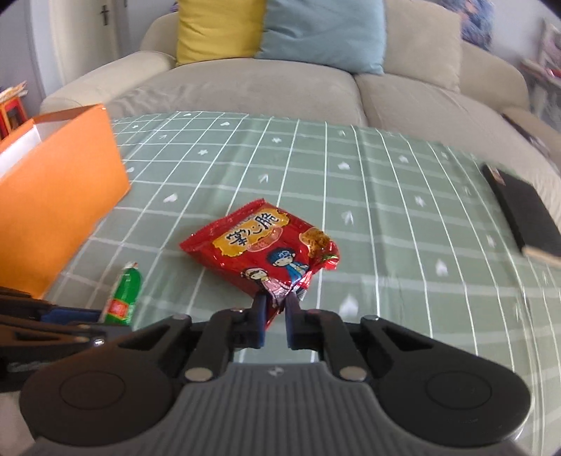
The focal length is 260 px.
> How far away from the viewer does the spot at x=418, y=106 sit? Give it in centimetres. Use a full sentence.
Measured from the camera, the spot at x=418, y=106 is 51.6 cm away.
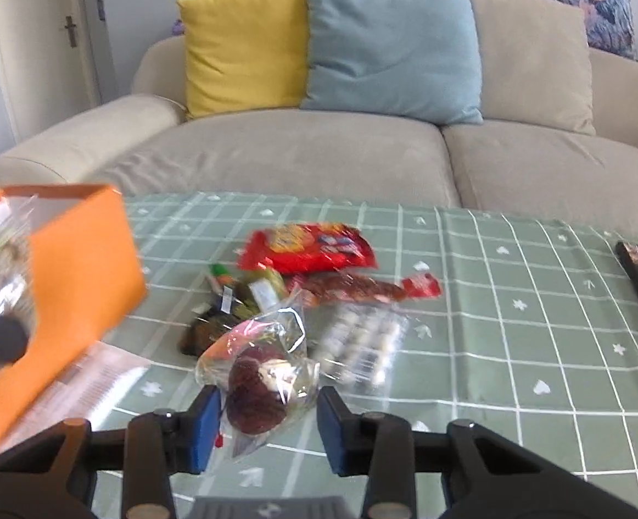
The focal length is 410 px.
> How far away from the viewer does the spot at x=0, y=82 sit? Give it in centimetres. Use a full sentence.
Measured from the camera, the spot at x=0, y=82 is 167.9 cm away.
